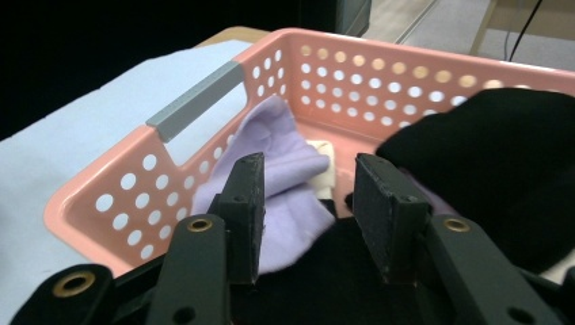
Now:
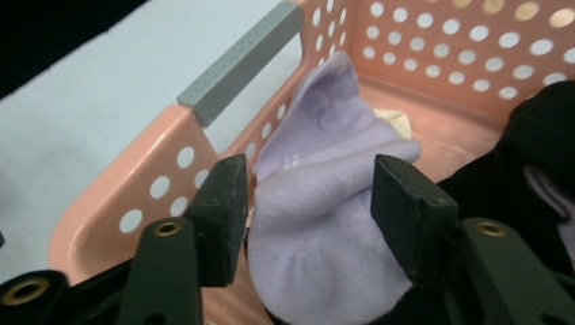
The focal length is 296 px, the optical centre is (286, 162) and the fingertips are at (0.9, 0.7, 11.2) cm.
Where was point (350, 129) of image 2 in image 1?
[286, 154]
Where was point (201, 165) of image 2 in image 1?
[162, 171]
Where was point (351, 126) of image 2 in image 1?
[287, 151]
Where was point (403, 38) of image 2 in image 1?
[328, 88]
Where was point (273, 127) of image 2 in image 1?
[223, 150]
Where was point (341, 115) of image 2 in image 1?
[281, 145]
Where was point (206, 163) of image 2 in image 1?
[166, 170]
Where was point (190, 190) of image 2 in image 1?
[153, 187]
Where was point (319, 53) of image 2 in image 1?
[260, 98]
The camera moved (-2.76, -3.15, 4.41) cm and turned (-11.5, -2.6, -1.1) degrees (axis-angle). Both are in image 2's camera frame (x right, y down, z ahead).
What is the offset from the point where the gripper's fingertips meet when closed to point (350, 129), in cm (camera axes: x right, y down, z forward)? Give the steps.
Match in image 1: (286, 154)
Lens distortion: small
With the camera's turn undone = (286, 154) rotated by (11.5, 2.6, 1.1) degrees = (300, 93)
Parallax in x = 300 - 350 = -50 px
Pixels from centre = 300 - 286 = 14 px
Depth = (focal length * move right - pixels from centre * move ahead) / parallax = (296 * (-2.76) - 14 * 4.41) / (-50) = (-816.96 - 61.74) / (-50) = -878.7 / (-50) = 17.6 cm
Right of the camera = (x - centre x) * depth / focal length = (350 - 286) * 17.6 / 296 = 3.8 cm
Down from the camera = (y - centre y) * depth / focal length = (129 - 162) * 17.6 / 296 = -2.0 cm
Offset = (right, down, depth) - fingertips = (3.8, -2.0, 17.6) - (0.9, 0.7, 11.2) = (2.9, -2.7, 6.4) cm
Between the fingers? no
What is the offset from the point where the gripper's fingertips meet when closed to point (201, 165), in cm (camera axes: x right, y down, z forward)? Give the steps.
Match in image 1: (162, 171)
Lens distortion: small
With the camera's turn undone = (162, 171) rotated by (11.5, 2.6, 1.1) degrees = (176, 109)
Parallax in y = 109 - 165 = -56 px
Pixels from centre = 109 - 162 = -53 px
Depth = (focal length * move down - pixels from centre * move ahead) / parallax = (296 * (-3.15) - (-53) * 4.41) / (-56) = (-932.4 - (-233.73)) / (-56) = -698.67 / (-56) = 12.5 cm
Right of the camera = (x - centre x) * depth / focal length = (201 - 286) * 12.5 / 296 = -3.6 cm
Down from the camera = (y - centre y) * depth / focal length = (165 - 162) * 12.5 / 296 = 0.1 cm
Offset = (right, down, depth) - fingertips = (-3.6, 0.1, 12.5) - (0.9, 0.7, 11.2) = (-4.5, -0.6, 1.3) cm
Between the fingers? maybe
